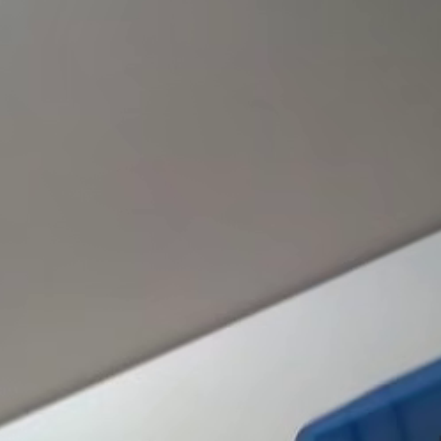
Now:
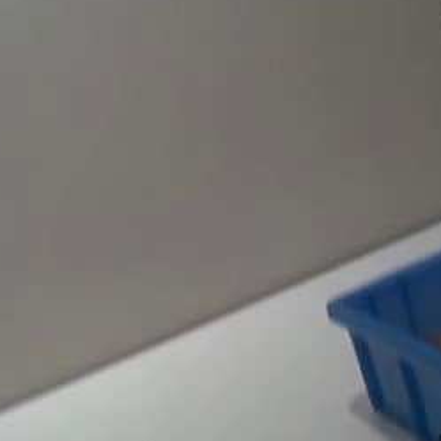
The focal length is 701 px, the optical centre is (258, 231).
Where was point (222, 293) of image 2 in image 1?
[205, 310]
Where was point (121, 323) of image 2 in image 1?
[87, 349]
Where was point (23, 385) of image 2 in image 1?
out of view
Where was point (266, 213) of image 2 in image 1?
[259, 217]
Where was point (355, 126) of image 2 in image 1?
[370, 110]
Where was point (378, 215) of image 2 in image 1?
[394, 212]
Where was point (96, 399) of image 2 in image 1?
out of view
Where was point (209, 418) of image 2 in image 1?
out of view
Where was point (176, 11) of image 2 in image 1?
out of view
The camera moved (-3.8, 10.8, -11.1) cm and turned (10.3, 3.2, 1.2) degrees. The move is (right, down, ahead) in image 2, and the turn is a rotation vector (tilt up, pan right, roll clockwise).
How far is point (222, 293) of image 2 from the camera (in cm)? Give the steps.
In image 1: (205, 310)
Lens distortion: small
Corrected for the turn = (205, 310) rotated by (-10.3, -3.2, -1.2) degrees = (166, 444)
Disparity in y = 444 - 293 = 151 px
Pixels from centre = 444 - 231 = 213 px
Depth = (focal length * move down - pixels from centre * move ahead) / disparity = (701 * 10.8 - 213 * (-11.1)) / 151 = (7570.8 - (-2364.3)) / 151 = 9935.1 / 151 = 65.8 cm
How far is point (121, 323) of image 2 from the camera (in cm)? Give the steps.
In image 1: (87, 349)
Lens distortion: small
Corrected for the turn = (87, 349) rotated by (-10.3, -3.2, -1.2) degrees = (39, 492)
Disparity in y = 492 - 323 = 169 px
Pixels from centre = 492 - 231 = 261 px
Depth = (focal length * move down - pixels from centre * move ahead) / disparity = (701 * 10.8 - 261 * (-11.1)) / 169 = (7570.8 - (-2897.1)) / 169 = 10467.9 / 169 = 61.9 cm
